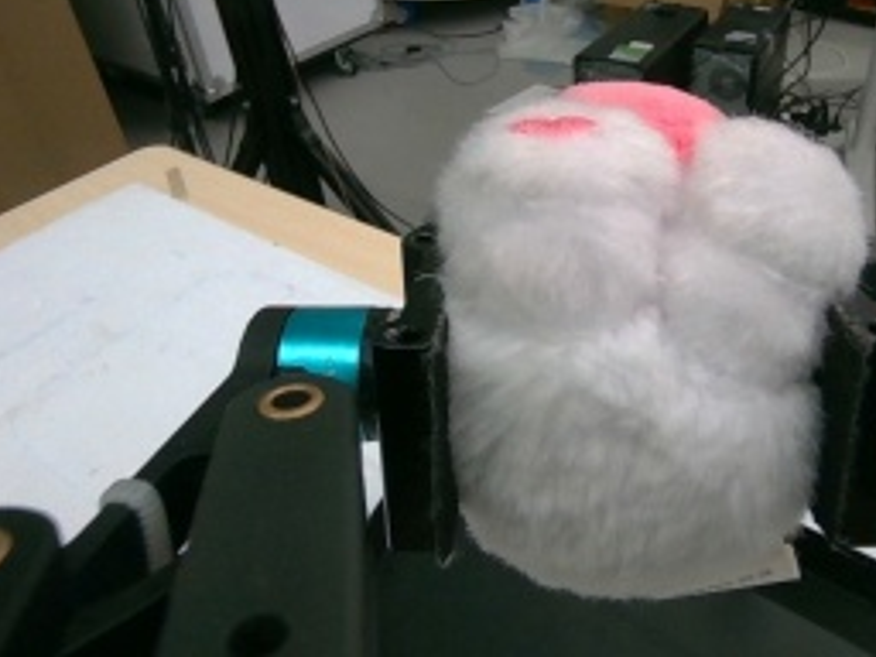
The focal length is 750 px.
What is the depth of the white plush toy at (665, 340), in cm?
8.6
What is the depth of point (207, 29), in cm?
199.4
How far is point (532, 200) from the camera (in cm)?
8.4
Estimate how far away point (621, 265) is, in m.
0.08
